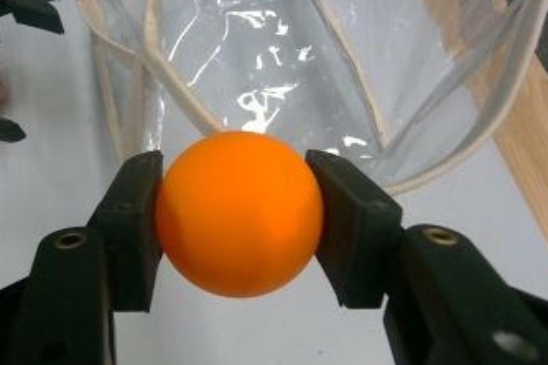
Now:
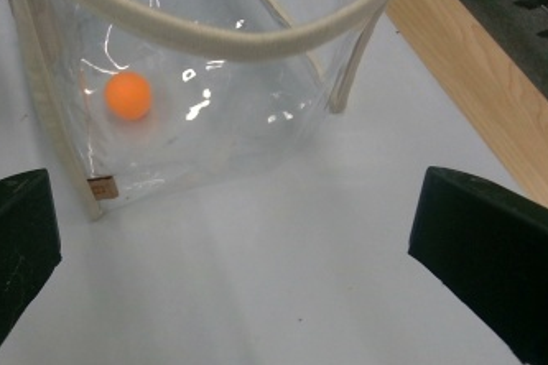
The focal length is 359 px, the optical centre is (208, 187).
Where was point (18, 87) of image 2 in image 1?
[86, 90]
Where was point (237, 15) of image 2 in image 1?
[303, 43]
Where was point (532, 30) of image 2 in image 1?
out of view
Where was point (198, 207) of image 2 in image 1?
hidden
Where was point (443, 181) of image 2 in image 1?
on the gripper
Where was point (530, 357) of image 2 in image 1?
on the gripper
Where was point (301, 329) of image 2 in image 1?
[322, 362]
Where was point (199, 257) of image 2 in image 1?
hidden
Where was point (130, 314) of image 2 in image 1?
[169, 323]
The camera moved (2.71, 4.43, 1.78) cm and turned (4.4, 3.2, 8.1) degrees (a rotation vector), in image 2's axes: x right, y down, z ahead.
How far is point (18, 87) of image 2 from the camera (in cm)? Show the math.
In image 1: (86, 90)
Lens distortion: small
Corrected for the turn = (86, 90) rotated by (-4.4, -3.2, -8.1) degrees = (55, 137)
Disparity in y = 137 − 87 = 50 px
Pixels from centre = 137 − 187 = -50 px
Depth = (focal length × move down − pixels from centre × move ahead) ÷ disparity = (359 × 4.43 − (-50) × 1.78) ÷ 50 = (1590.37 − (-89)) ÷ 50 = 1679.37 ÷ 50 = 33.6 cm
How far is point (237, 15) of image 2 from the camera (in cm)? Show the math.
In image 1: (303, 43)
Lens distortion: small
Corrected for the turn = (303, 43) rotated by (-4.4, -3.2, -8.1) degrees = (261, 65)
Disparity in y = 65 − 15 = 50 px
Pixels from centre = 65 − 187 = -122 px
Depth = (focal length × move down − pixels from centre × move ahead) ÷ disparity = (359 × 4.43 − (-122) × 1.78) ÷ 50 = (1590.37 − (-217.16)) ÷ 50 = 1807.53 ÷ 50 = 36.2 cm
